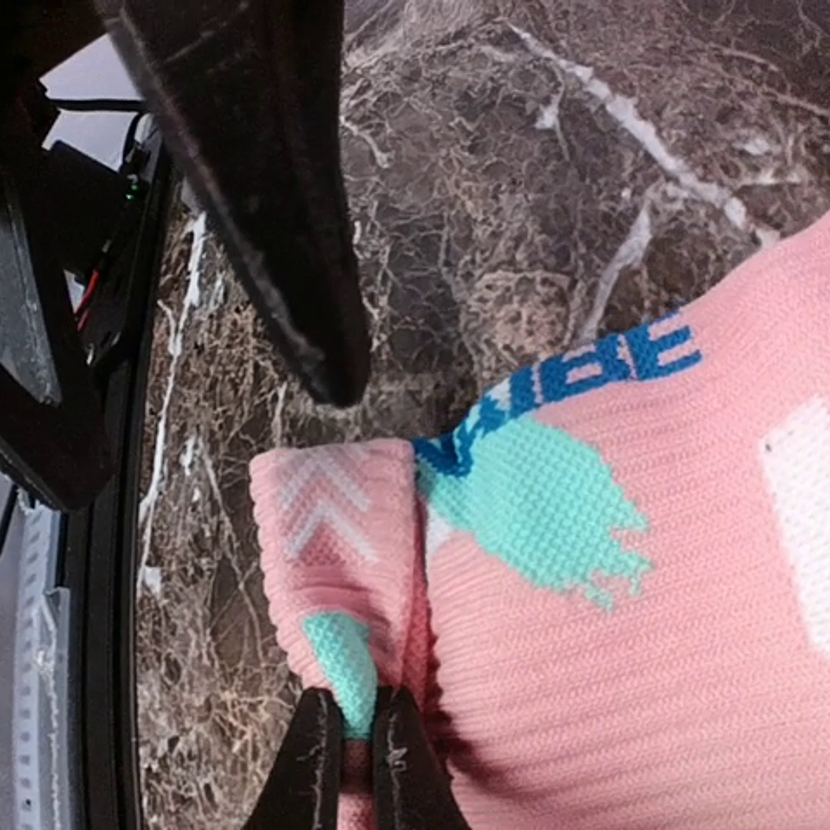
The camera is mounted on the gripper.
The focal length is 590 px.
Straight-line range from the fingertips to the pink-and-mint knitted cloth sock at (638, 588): 52 millimeters.
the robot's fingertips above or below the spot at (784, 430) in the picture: Below.
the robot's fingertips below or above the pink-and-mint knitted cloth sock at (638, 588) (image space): Below.
